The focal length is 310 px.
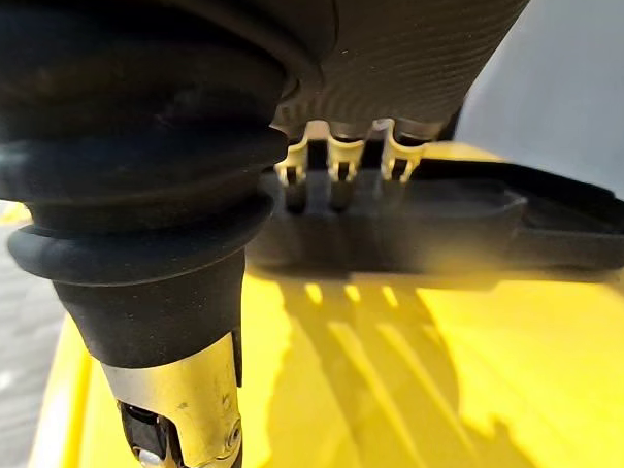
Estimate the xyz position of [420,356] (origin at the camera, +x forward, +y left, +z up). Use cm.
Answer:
(16.0, -5.6, -6.3)

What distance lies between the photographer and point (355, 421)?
0.422ft

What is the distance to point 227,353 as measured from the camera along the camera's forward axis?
0.067m

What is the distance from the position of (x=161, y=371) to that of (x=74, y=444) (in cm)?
9.1

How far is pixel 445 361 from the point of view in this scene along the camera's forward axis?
0.160m

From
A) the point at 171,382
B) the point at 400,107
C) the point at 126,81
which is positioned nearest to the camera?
the point at 126,81

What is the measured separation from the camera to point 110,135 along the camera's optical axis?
0.041m

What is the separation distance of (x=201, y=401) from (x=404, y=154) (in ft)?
0.387

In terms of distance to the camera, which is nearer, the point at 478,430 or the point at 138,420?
the point at 138,420

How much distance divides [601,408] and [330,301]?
136 millimetres

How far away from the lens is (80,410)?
0.384ft

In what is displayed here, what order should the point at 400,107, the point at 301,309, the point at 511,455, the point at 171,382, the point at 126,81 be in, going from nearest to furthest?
the point at 126,81, the point at 171,382, the point at 400,107, the point at 511,455, the point at 301,309

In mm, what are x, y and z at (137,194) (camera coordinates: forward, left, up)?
(42, 24, 5)

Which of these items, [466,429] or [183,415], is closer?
[183,415]

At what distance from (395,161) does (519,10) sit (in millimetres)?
78

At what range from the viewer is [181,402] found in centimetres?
6.3

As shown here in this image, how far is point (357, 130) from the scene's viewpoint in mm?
112

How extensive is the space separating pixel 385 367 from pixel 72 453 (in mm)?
131

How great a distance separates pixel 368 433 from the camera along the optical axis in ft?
0.411

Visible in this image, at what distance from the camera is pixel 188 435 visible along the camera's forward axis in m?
0.068

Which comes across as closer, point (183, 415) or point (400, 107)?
point (183, 415)

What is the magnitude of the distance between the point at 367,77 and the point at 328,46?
0.054 ft

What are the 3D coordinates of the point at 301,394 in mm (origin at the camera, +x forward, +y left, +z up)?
(135, 4, -71)
